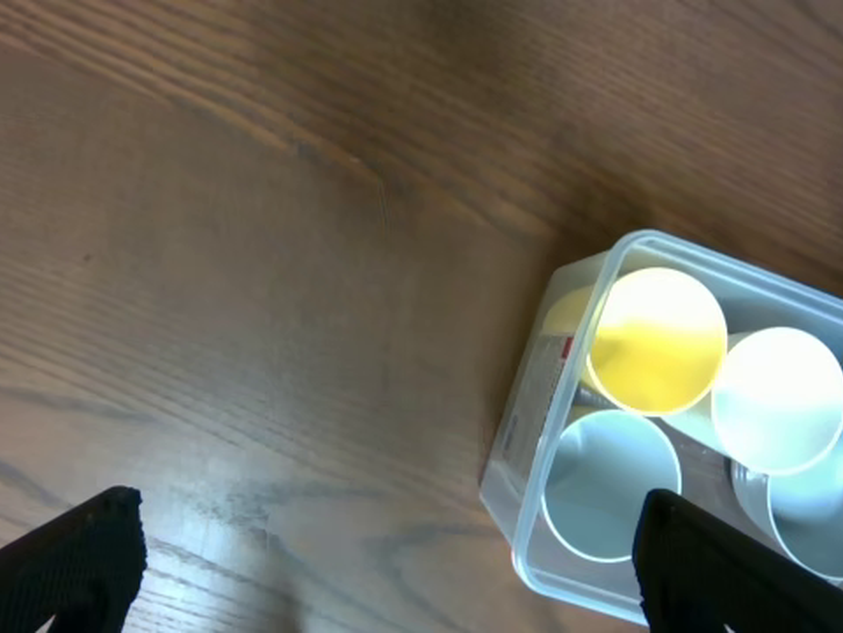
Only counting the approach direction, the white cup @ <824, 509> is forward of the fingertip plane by 21.5 cm.
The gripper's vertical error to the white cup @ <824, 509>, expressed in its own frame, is 20.9 cm down.
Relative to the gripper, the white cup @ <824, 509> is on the right.
